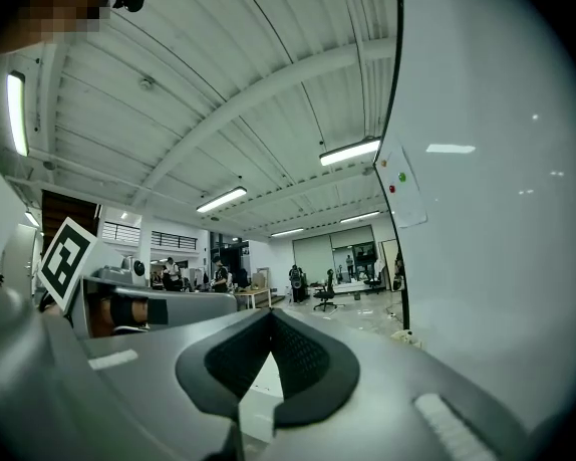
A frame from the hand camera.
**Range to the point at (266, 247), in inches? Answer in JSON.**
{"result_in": 215.1}

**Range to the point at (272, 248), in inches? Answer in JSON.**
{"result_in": 213.0}

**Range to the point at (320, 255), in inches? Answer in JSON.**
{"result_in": 202.8}

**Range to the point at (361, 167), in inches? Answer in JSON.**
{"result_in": 100.5}

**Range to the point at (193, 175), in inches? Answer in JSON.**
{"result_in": 87.9}

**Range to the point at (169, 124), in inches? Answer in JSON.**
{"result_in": 49.0}

